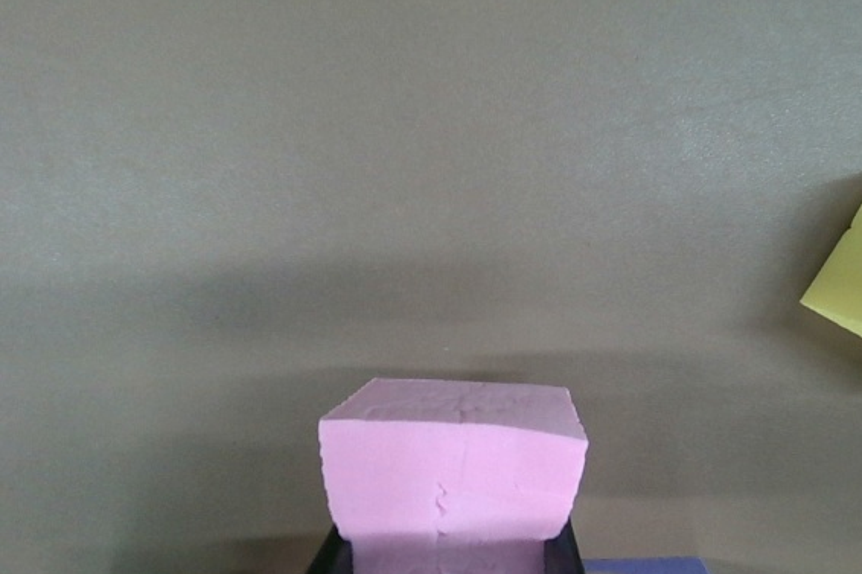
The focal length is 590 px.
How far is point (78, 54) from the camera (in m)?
0.225
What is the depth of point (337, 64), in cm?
22.3
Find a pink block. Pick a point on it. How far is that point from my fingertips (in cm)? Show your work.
Where the fingertips would meet: at (452, 542), depth ~ 16.4 cm
Pink block: at (451, 477), depth ~ 13.2 cm
Ahead = object depth - fingertip depth = 13.2 - 16.4 = -3.2 cm
Right of the fingertips ~ 0.2 cm
Down from the fingertips ~ -2.6 cm
Distance = sqrt(ahead**2 + right**2 + down**2) = sqrt((-3.2)**2 + 0.2**2 + (-2.6)**2) = 4.1 cm
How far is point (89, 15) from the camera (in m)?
0.223
